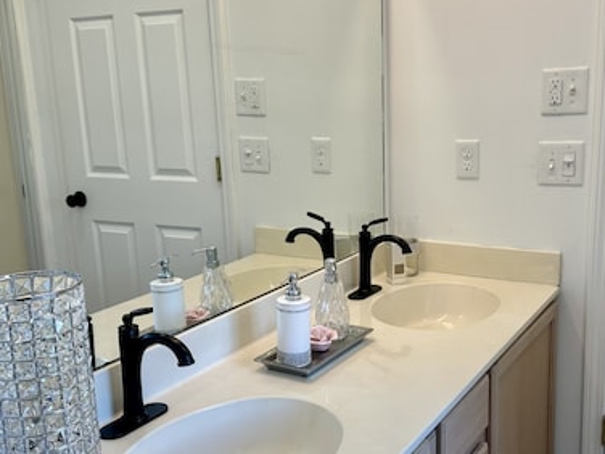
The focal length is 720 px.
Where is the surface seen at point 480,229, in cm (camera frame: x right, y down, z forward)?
(56, 1, 222)

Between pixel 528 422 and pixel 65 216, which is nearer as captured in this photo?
pixel 65 216

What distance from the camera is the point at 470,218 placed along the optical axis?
87.7 inches

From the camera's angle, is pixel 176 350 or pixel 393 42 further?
pixel 393 42

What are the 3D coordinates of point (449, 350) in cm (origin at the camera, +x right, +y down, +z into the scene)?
(35, 29, 165)

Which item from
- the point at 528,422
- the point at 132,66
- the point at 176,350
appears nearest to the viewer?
the point at 176,350

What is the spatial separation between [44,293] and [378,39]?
1475 mm

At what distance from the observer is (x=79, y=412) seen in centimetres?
113

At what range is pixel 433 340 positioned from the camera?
1.72 m

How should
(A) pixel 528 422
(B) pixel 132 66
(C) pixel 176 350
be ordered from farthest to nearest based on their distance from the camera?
(A) pixel 528 422, (B) pixel 132 66, (C) pixel 176 350

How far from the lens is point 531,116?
6.74 feet

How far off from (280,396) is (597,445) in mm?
1215

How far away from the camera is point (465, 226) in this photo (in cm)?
224

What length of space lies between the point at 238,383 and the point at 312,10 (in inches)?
45.0

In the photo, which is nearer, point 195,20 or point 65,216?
point 65,216

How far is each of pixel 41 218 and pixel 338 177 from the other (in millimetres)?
1065

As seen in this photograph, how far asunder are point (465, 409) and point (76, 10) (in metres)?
1.12

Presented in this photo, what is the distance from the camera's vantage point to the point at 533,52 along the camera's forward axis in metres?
2.02

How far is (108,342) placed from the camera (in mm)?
1421

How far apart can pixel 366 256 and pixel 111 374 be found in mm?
975

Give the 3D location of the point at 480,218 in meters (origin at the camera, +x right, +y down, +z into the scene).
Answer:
(0.56, -0.03, 2.21)

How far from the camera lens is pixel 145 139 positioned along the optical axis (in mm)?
1548

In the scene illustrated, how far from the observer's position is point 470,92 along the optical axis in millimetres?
2147
